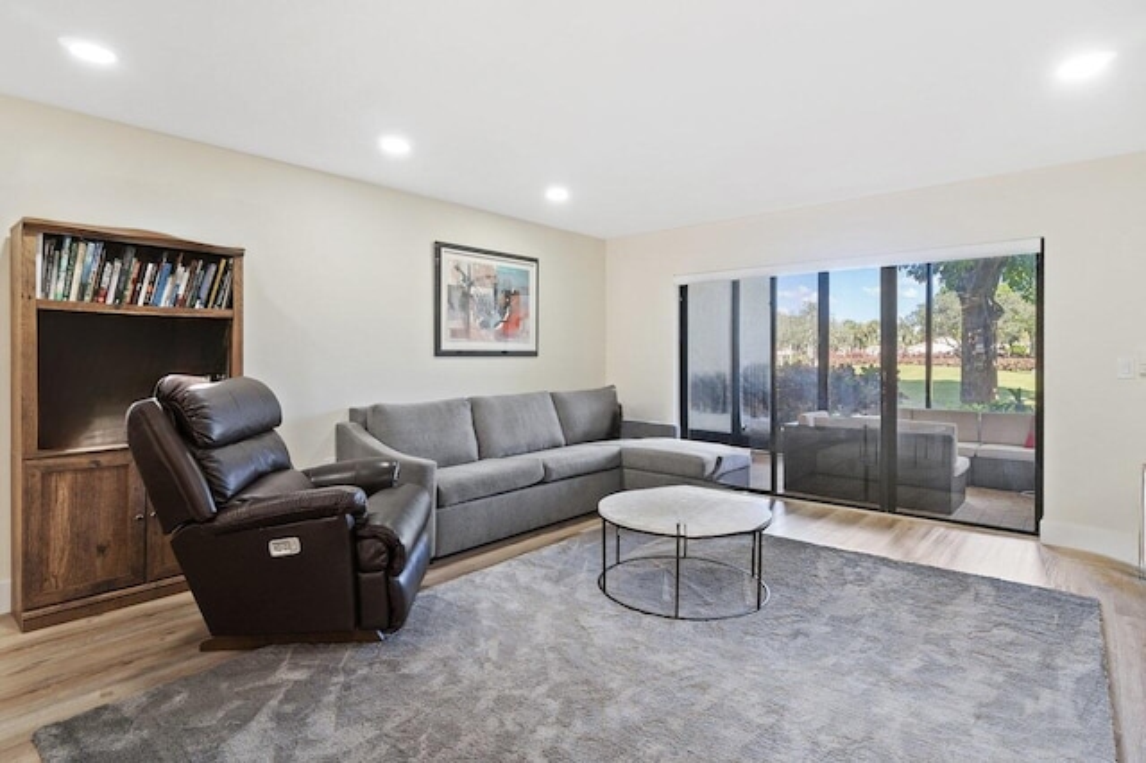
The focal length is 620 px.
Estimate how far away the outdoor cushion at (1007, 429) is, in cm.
429.3
